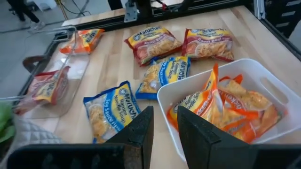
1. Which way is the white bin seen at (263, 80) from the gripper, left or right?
right
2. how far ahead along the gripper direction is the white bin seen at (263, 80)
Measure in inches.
6.2
